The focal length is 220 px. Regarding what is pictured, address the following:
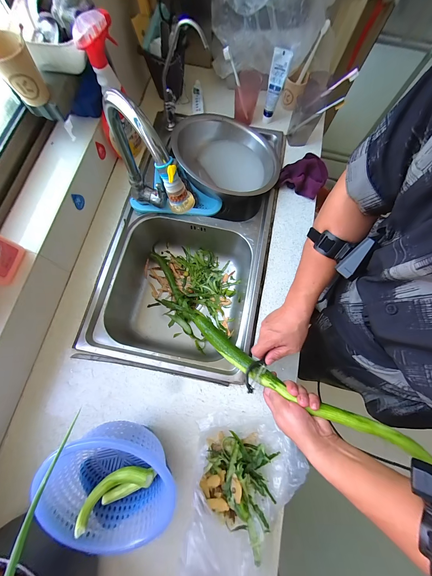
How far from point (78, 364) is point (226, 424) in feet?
1.17

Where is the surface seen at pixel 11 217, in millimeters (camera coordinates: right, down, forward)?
(-615, -212, 652)

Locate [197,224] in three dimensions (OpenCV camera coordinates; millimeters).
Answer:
(-53, -182, 627)

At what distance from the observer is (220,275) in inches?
29.66

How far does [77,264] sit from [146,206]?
0.23 metres

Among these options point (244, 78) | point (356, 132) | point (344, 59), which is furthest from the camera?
point (356, 132)

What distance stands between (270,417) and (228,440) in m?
0.10

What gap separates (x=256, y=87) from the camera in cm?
64.8

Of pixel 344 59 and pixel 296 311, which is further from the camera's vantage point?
pixel 344 59

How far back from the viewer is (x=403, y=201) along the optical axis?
0.877ft

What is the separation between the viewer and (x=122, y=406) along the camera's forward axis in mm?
473

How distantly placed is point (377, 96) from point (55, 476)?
180.4 centimetres

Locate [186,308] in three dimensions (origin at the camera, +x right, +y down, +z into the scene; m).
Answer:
(-0.094, 0.066, 0.699)

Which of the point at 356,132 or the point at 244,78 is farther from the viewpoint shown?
the point at 356,132

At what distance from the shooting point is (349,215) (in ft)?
1.14

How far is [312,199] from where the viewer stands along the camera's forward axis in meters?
0.62

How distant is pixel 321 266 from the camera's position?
38.6 cm

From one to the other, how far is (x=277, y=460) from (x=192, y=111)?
1006 millimetres

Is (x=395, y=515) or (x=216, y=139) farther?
(x=216, y=139)

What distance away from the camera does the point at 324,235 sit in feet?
1.22

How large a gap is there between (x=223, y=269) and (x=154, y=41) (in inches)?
25.53

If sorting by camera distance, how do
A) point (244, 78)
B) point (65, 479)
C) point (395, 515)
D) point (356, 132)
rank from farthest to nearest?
point (356, 132), point (244, 78), point (65, 479), point (395, 515)

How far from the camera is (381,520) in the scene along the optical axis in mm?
264
